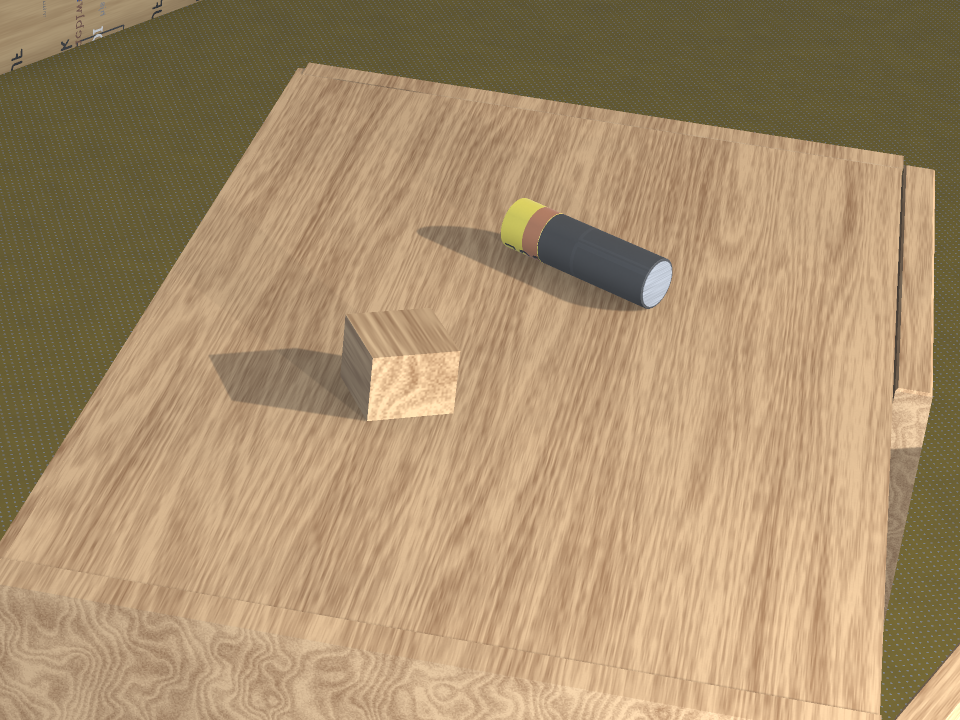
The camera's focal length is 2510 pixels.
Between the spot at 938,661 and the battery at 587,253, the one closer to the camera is the battery at 587,253.
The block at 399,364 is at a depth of 0.87 m.
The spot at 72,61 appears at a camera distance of 4.56 m.
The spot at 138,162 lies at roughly 4.22 m from the camera.
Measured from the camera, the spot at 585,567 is 0.81 m away.
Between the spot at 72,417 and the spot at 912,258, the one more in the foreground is the spot at 912,258.
